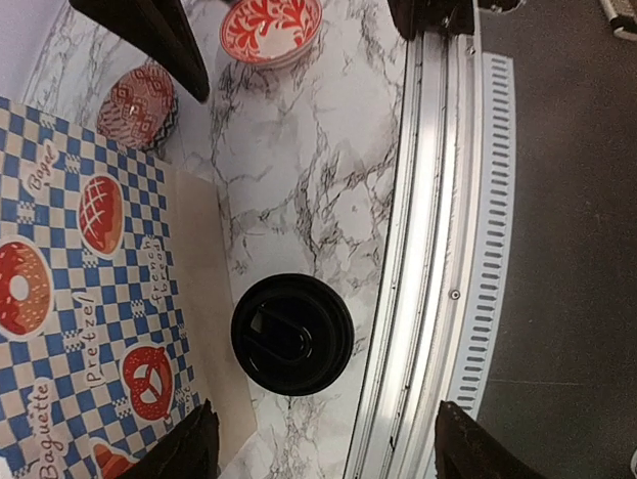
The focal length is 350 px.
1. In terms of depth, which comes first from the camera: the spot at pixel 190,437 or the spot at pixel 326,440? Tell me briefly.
Should be the spot at pixel 190,437.
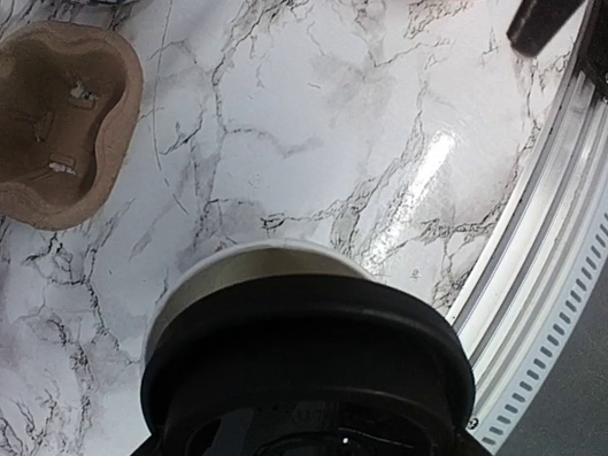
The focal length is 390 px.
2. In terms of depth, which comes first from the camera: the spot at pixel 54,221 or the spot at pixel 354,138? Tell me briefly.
Should be the spot at pixel 54,221.
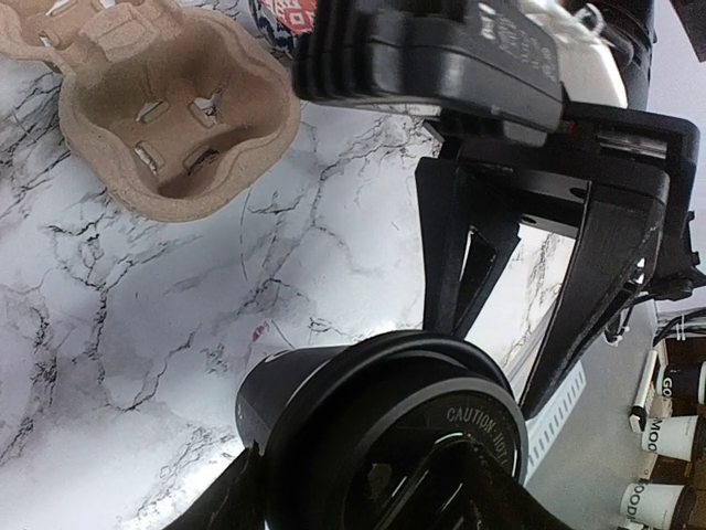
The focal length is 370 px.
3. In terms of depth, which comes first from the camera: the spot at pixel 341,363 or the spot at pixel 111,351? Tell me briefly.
Should be the spot at pixel 341,363.
